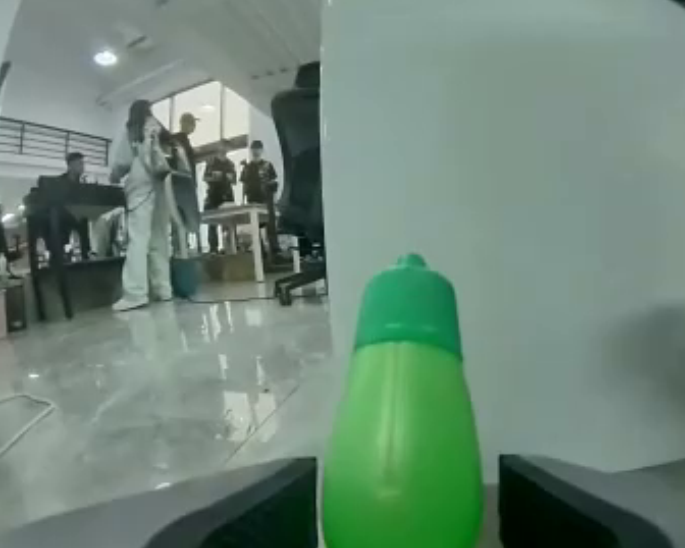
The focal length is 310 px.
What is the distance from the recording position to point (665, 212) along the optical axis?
0.603 feet

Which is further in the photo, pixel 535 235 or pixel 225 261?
pixel 225 261

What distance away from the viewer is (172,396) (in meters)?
0.57

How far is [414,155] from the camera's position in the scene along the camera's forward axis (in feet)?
0.81

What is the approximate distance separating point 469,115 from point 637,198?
169 millimetres

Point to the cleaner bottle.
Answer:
[402, 496]

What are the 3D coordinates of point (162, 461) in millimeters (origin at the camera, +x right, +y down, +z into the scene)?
(-248, 235, 349)

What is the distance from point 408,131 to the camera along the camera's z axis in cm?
24.5

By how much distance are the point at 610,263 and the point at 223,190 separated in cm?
499.8

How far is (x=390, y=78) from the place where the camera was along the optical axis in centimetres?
24.5

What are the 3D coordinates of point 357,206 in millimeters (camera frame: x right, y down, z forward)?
(12, -57, 262)

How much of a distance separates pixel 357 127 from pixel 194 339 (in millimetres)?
987

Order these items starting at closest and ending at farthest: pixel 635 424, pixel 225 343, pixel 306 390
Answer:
pixel 635 424, pixel 306 390, pixel 225 343

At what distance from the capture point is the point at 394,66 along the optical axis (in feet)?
0.80

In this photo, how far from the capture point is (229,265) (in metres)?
3.74

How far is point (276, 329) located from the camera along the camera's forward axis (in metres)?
1.09

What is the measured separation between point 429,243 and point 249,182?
15.621 feet

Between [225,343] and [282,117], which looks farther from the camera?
[282,117]
